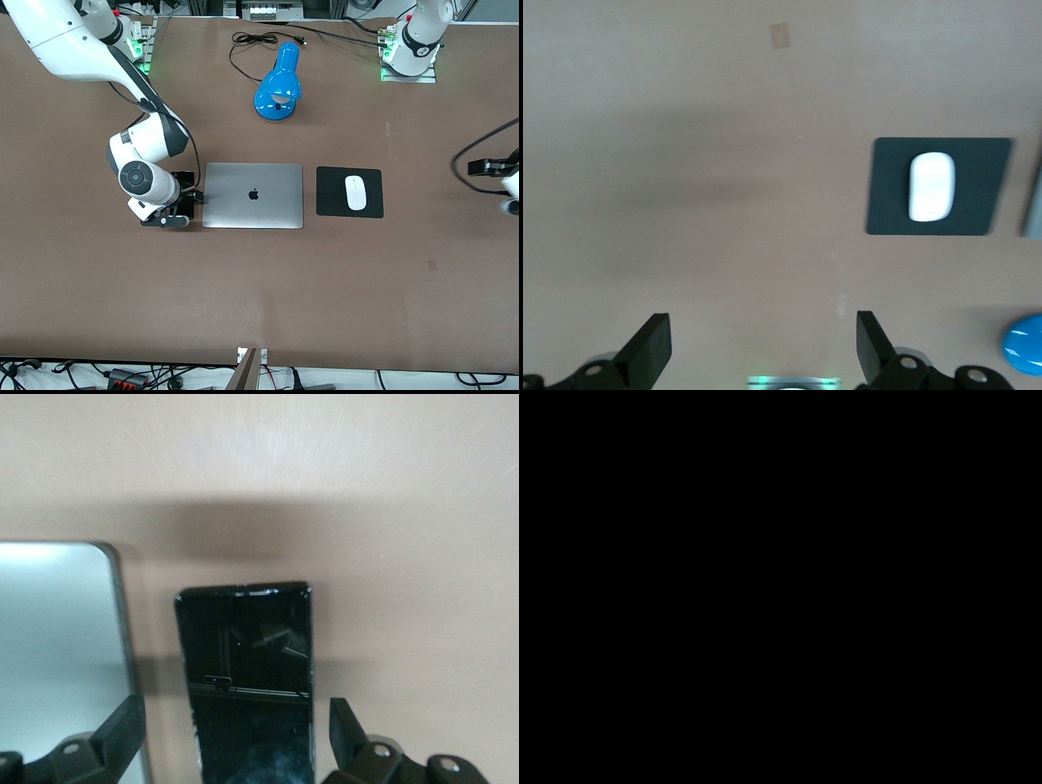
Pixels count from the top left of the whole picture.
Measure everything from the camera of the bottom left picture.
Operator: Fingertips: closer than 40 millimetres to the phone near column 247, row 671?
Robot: Yep.
